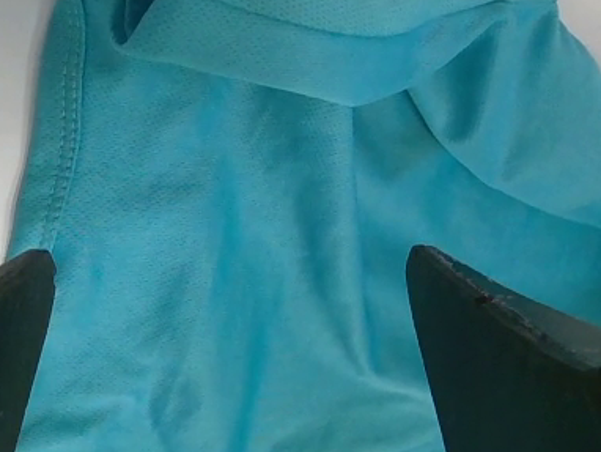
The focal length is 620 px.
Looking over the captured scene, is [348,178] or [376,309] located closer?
[348,178]

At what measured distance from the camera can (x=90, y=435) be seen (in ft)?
0.74

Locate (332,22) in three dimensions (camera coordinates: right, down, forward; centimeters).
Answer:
(0.9, -6.1, 18.2)

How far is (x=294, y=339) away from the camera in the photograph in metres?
0.26

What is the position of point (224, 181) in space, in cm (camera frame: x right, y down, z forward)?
(-2.8, -1.6, 21.7)

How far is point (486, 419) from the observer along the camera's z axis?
0.362ft

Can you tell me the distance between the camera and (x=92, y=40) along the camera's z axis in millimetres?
175

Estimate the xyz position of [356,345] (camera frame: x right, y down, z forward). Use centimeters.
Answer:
(2.4, 5.3, 28.2)

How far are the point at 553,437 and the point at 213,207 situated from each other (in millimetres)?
149

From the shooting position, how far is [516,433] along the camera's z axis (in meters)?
0.10

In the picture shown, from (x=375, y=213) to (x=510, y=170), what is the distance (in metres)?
0.07

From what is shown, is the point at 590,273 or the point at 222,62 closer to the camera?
the point at 222,62

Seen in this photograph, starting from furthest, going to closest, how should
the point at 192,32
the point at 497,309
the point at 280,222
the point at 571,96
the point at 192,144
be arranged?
the point at 571,96 → the point at 280,222 → the point at 192,144 → the point at 192,32 → the point at 497,309

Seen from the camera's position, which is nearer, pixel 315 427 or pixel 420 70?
pixel 420 70

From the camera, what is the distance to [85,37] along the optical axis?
0.17 meters

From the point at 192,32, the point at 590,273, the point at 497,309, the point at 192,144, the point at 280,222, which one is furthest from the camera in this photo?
the point at 590,273

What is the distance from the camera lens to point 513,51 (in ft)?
0.82

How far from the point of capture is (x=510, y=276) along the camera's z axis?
336 mm

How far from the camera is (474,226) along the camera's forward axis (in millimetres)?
302

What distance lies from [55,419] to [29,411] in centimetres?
1.1

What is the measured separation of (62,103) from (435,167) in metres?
0.16

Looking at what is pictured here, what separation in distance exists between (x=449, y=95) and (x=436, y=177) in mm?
41

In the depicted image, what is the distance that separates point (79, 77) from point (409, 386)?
0.22 m
